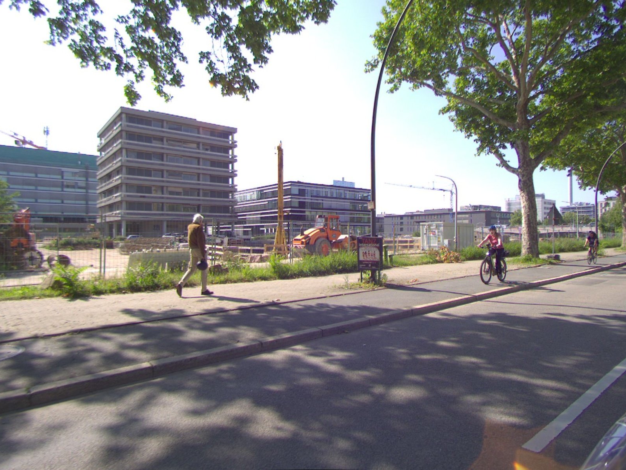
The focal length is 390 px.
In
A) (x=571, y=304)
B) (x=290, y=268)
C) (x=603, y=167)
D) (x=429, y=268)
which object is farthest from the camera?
(x=603, y=167)

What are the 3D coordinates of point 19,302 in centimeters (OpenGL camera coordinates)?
(-598, -131, -798)

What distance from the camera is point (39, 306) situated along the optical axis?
24.7 ft

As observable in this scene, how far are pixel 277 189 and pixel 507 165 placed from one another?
1877 inches

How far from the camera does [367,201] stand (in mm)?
11245

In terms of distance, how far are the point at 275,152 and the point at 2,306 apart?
62001 mm

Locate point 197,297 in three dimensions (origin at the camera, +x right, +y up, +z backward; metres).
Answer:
(-2.59, -1.35, -8.75)

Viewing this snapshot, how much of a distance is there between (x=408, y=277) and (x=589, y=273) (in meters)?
8.76

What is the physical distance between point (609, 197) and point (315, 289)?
4047cm

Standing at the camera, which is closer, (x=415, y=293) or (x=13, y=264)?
(x=415, y=293)

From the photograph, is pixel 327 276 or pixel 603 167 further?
pixel 603 167

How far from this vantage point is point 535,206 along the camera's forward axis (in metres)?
19.5

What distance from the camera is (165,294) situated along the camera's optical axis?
9158mm

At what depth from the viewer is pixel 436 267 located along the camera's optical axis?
53.4 feet

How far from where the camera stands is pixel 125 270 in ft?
34.7

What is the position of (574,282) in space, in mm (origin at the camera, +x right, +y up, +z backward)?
(8673, -1524, -12817)

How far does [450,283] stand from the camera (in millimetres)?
11300

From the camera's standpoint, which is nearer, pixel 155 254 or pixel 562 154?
pixel 155 254

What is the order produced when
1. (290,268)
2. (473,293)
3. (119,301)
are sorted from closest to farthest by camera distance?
(119,301) → (473,293) → (290,268)

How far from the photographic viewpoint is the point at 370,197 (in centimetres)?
1132

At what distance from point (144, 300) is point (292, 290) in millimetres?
3488

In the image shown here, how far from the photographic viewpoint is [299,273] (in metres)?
13.4

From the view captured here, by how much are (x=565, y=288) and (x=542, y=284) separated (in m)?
1.10
